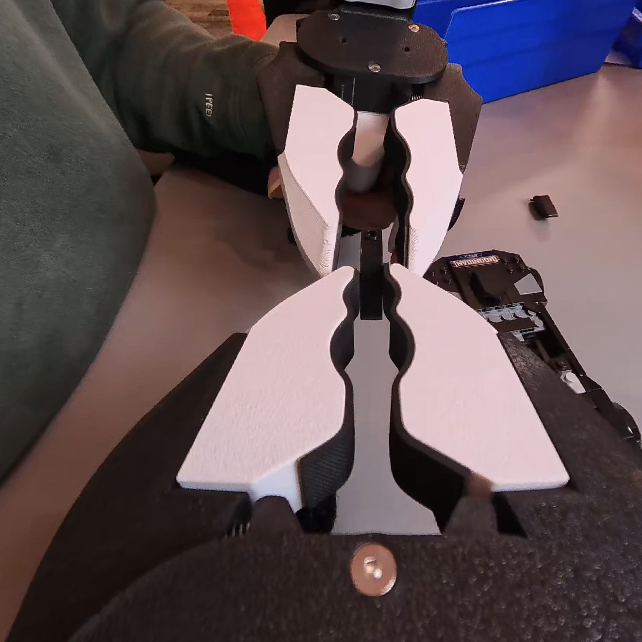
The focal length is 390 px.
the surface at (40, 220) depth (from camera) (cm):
22
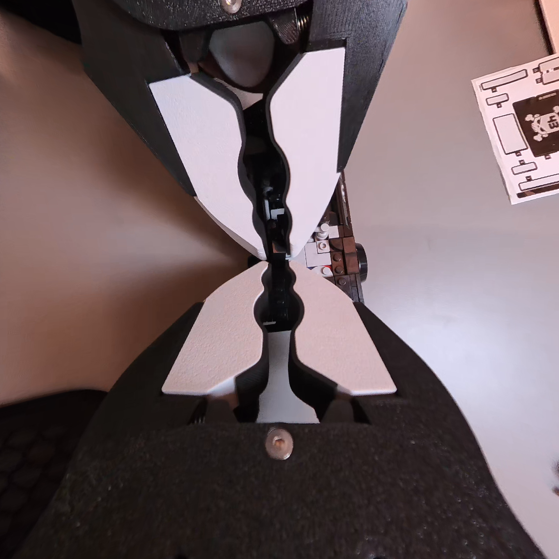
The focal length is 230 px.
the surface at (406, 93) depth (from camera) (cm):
19
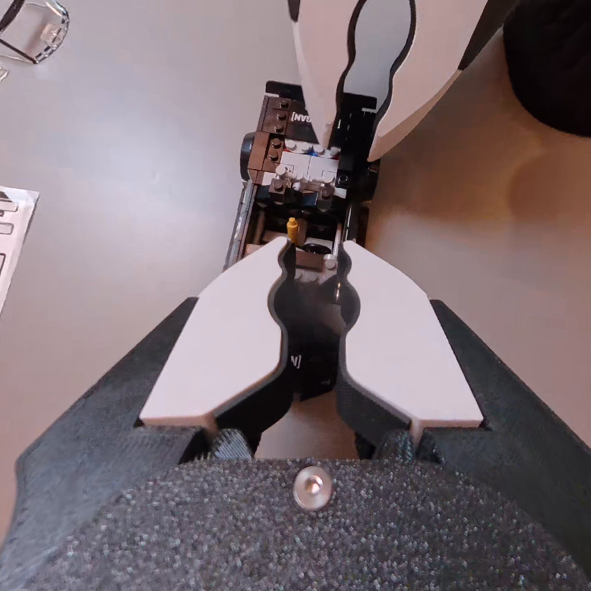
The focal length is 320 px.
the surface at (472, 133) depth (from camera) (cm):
20
